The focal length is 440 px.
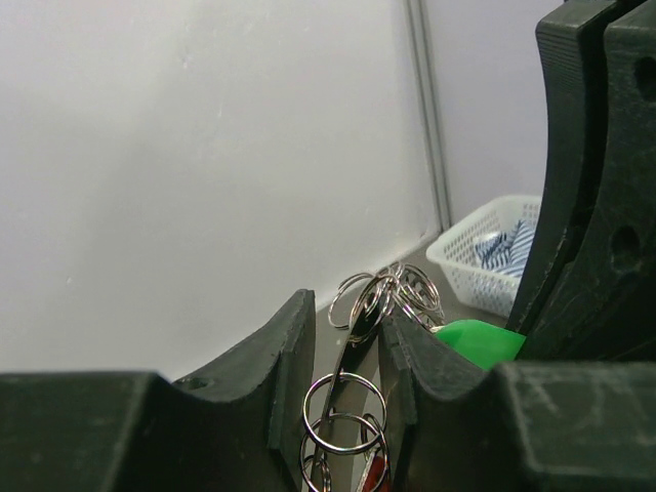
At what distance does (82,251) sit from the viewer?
0.62 meters

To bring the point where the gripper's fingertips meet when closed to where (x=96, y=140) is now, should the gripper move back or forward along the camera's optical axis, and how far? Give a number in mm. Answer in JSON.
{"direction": "forward", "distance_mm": 449}

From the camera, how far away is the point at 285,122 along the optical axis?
0.74m

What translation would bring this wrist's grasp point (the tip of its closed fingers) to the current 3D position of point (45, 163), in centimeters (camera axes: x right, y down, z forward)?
(-35.9, -12.2, 42.3)

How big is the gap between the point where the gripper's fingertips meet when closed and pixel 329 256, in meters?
0.71

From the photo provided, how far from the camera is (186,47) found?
2.082ft

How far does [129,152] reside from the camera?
2.044 feet

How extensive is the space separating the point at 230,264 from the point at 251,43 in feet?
1.15

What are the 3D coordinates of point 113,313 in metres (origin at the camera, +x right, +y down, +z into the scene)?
(-0.309, 0.097, 0.655)

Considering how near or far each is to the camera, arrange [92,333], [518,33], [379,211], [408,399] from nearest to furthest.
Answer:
[408,399] < [92,333] < [518,33] < [379,211]

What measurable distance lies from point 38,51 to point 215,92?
21.8 centimetres

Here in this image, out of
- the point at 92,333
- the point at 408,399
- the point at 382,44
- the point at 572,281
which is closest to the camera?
the point at 408,399

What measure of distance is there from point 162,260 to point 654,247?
677mm

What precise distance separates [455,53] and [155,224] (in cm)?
60.9

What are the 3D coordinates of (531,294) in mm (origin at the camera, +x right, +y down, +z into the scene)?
(54, 13, 115)

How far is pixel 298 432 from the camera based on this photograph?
4.10 inches

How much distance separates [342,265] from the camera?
2.886 feet

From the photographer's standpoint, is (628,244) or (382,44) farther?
(382,44)

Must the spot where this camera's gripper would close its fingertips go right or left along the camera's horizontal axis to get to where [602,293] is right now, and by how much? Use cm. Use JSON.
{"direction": "right", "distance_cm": 5.2}

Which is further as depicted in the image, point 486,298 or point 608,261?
point 486,298

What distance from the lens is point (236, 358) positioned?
90mm

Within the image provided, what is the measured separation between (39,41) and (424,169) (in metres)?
0.69

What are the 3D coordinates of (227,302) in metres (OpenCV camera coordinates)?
(-0.168, 0.096, 0.754)

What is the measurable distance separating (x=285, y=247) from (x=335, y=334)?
0.18 metres

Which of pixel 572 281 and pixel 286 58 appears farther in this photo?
pixel 286 58

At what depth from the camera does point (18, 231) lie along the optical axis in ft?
1.88

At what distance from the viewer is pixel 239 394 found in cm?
6.5
